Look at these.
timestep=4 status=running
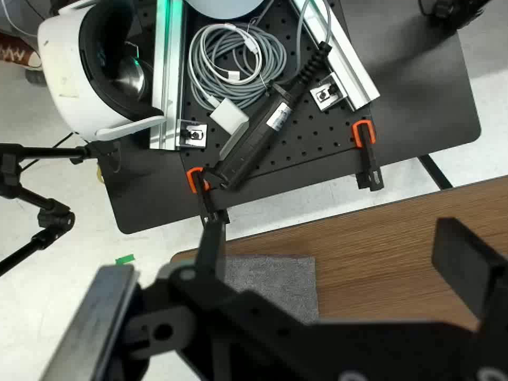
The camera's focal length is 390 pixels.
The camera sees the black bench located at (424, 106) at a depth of fifty-nine centimetres.
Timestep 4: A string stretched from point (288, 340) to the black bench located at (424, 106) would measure fifty-nine centimetres.
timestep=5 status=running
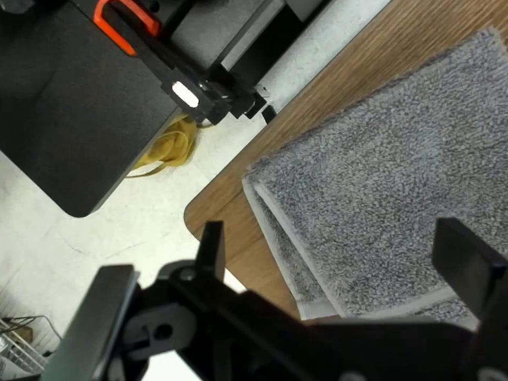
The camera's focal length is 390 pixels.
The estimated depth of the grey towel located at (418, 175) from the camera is twenty-five centimetres.
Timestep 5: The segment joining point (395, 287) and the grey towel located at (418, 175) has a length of eight centimetres.
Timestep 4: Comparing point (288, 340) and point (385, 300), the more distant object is point (385, 300).
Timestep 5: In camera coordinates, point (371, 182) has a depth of twenty-six centimetres.
